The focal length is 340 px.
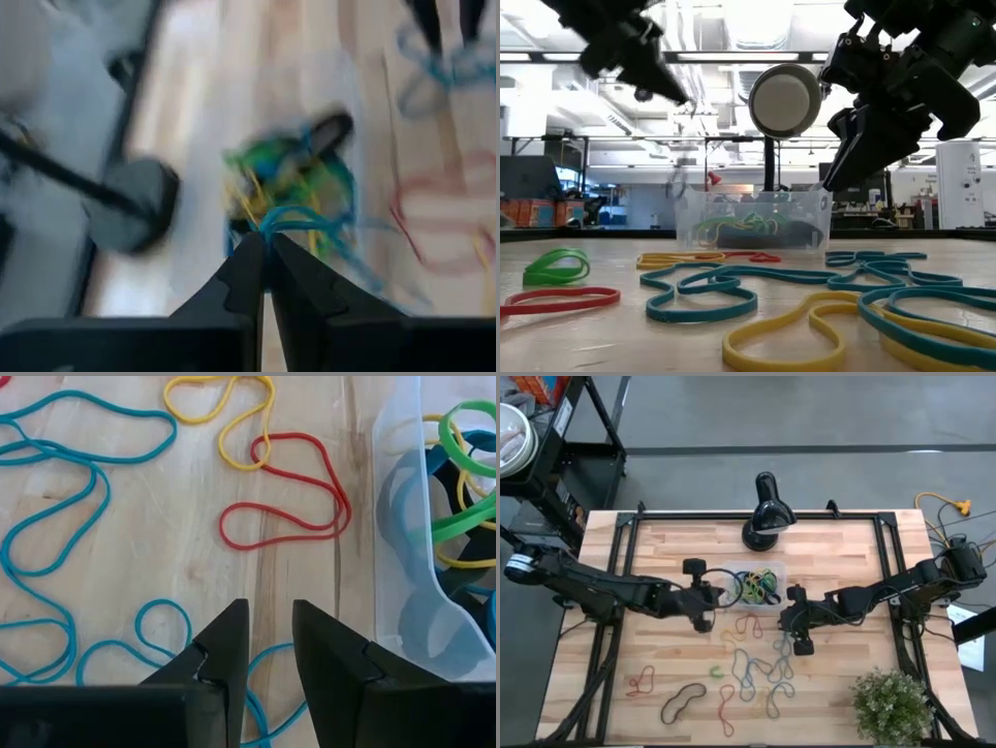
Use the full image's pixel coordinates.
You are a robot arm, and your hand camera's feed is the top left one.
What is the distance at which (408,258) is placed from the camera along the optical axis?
246 mm

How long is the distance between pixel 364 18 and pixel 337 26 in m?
0.029

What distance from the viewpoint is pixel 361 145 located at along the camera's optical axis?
11.81 inches

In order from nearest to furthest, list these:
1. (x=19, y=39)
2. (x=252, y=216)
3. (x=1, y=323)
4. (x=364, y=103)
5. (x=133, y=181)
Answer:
(x=19, y=39) < (x=252, y=216) < (x=364, y=103) < (x=133, y=181) < (x=1, y=323)

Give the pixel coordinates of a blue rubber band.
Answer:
(318, 215)

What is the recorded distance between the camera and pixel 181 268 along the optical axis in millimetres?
350

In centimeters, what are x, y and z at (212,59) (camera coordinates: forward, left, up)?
(46.4, 4.8, 17.5)

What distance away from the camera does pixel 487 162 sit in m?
0.245

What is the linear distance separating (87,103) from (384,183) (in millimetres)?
2633

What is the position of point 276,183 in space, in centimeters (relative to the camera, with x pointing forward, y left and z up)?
(28.2, -2.4, 0.2)

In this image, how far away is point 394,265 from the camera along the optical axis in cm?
24.9

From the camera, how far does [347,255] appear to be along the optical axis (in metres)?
0.265

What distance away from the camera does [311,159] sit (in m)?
0.286

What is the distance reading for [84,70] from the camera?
8.966ft

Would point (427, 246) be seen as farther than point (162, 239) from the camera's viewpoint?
No

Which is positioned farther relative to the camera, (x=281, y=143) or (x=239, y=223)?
(x=281, y=143)

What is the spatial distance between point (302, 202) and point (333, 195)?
0.102 ft

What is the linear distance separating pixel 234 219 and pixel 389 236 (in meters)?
0.127
